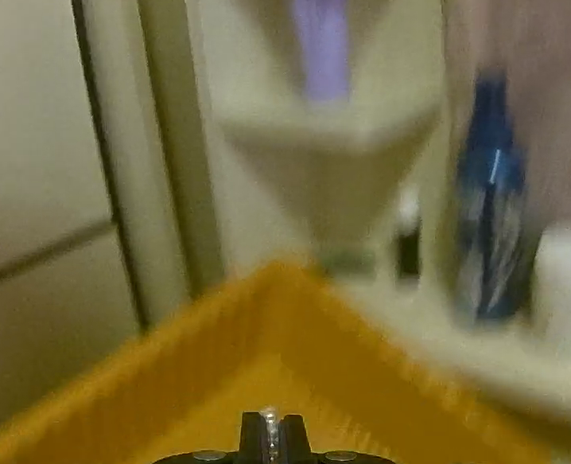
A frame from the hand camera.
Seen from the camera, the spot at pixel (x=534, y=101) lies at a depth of 31.6 centimeters.
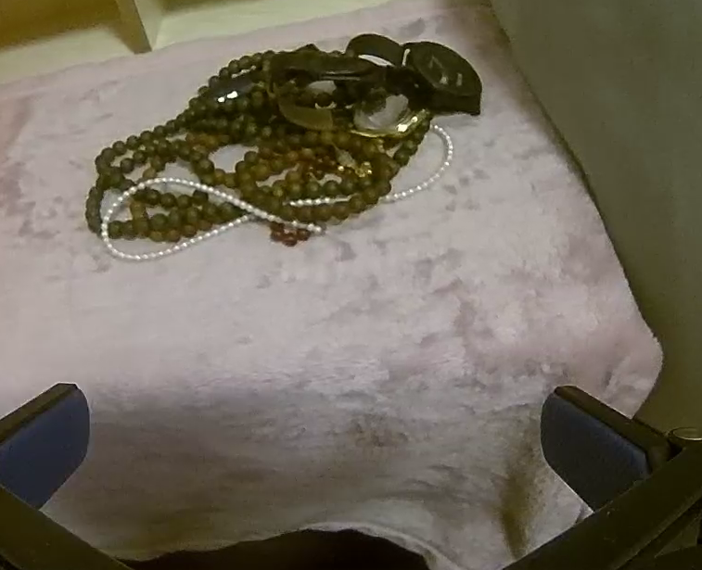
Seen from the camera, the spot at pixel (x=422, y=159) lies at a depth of 33.6 centimeters.
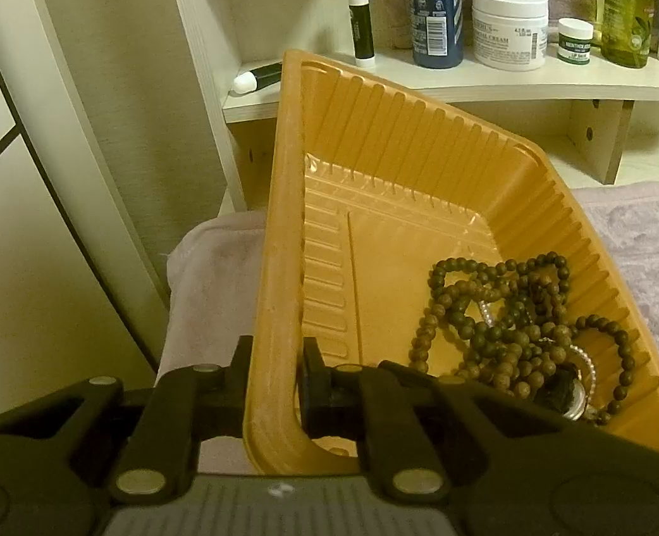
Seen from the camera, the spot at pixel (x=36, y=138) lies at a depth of 38.8 centimeters.
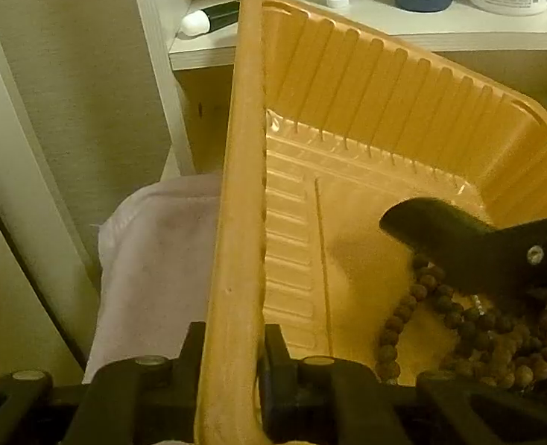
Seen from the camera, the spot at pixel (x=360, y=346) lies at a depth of 21.5 centimeters.
